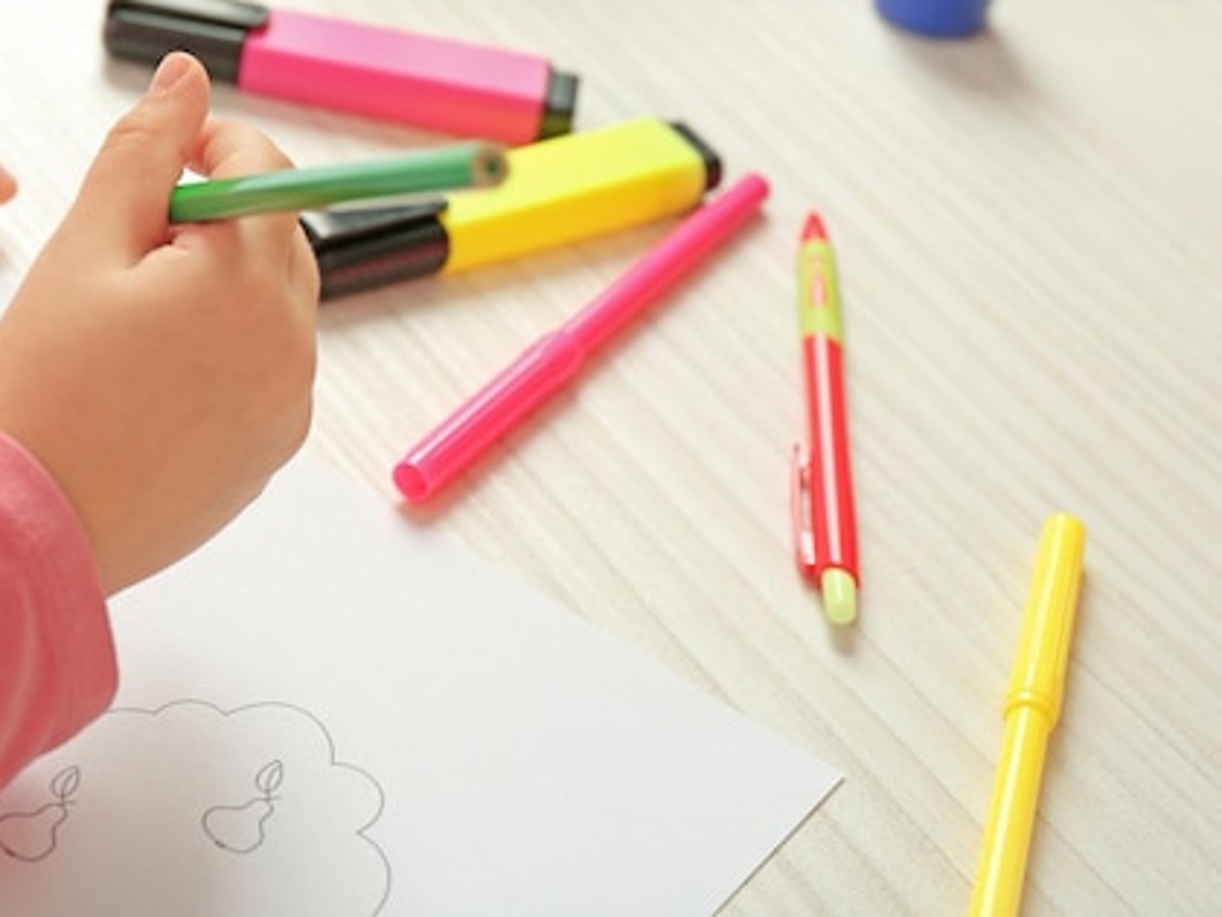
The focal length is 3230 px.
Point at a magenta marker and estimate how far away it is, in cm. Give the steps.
Pixel: (347, 65)
Edges: (109, 13), (574, 112)
Apparent size = sqrt((574 - 109)^2 + (112 - 13)^2) = 475 px
Physical size: about 11.8 cm
Depth = focal length * physical size / apparent size = 3230 * 11.8 / 475 = 80.2 cm
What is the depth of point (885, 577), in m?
0.695
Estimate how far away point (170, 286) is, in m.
0.622
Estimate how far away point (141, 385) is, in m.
0.619
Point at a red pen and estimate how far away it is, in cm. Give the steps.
Pixel: (824, 435)
Edges: (813, 213), (833, 624)
Apparent size = sqrt((833 - 813)^2 + (624 - 213)^2) = 411 px
Physical size: about 9.0 cm
Depth = focal length * physical size / apparent size = 3230 * 9.0 / 411 = 70.7 cm
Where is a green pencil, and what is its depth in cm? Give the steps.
Pixel: (341, 181)
Edges: (173, 205), (504, 161)
Apparent size = sqrt((504 - 173)^2 + (205 - 161)^2) = 334 px
Physical size: about 5.9 cm
Depth = focal length * physical size / apparent size = 3230 * 5.9 / 334 = 57.1 cm
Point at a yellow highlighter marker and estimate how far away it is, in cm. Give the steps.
Pixel: (522, 208)
Edges: (318, 263), (714, 152)
Apparent size = sqrt((714 - 318)^2 + (263 - 152)^2) = 411 px
Physical size: about 9.7 cm
Depth = focal length * physical size / apparent size = 3230 * 9.7 / 411 = 76.2 cm
